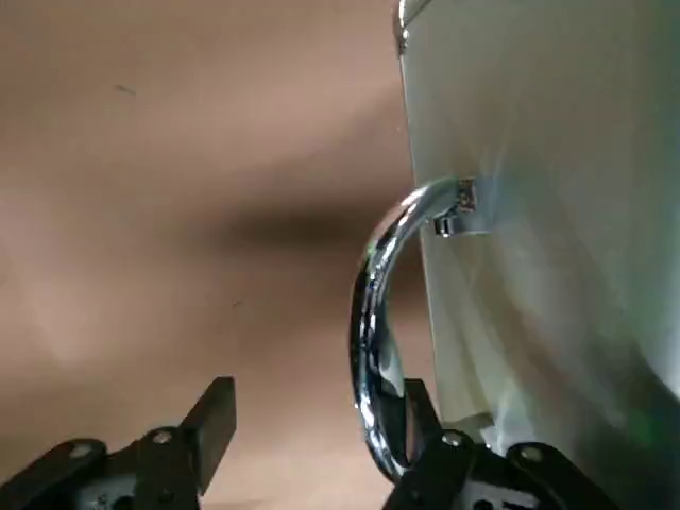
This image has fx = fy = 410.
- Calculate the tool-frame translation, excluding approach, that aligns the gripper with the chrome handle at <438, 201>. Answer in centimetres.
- Go 4.4cm to the right and 7.3cm up.
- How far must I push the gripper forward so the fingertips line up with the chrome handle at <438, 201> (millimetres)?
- Still 7mm.
